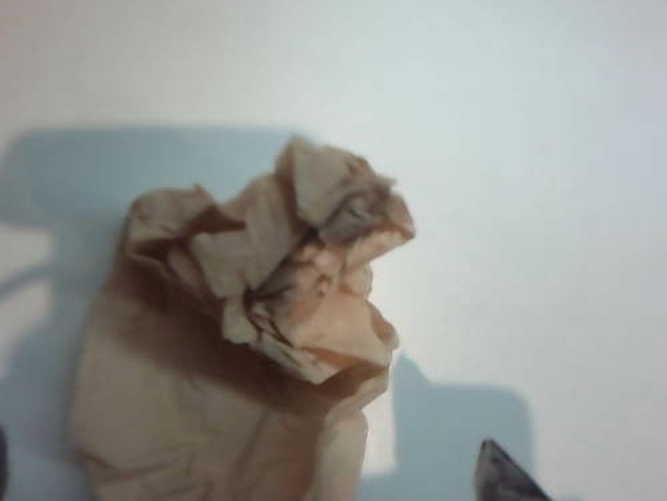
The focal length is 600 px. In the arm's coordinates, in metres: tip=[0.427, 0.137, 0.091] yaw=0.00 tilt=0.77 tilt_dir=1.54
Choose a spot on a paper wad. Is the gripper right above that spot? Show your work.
Paper wad: pixel (206, 348)
Spot straight below the gripper: (251, 411)
Offset right in the image ≈ -0.011 m
Offset up in the image ≈ 0.014 m
Image right, in the arm's axes = (cos(yaw), sin(yaw)) = (cos(0.00), sin(0.00)) = (1.000, 0.000)
Image up, in the arm's axes = (-sin(yaw), cos(yaw)) = (0.000, 1.000)
Move = offset right × image right + offset up × image up = -0.011 × (1.000, 0.000) + 0.014 × (0.000, 1.000) = (-0.011, 0.014) m
New position = tip + move = (0.427, 0.137) + (-0.011, 0.014) = (0.416, 0.151) m
Distance to move = √((-0.011)² + 0.014²) = 0.018 m
Lined up (within 0.02 m)? 0.018 < 0.02, so yes
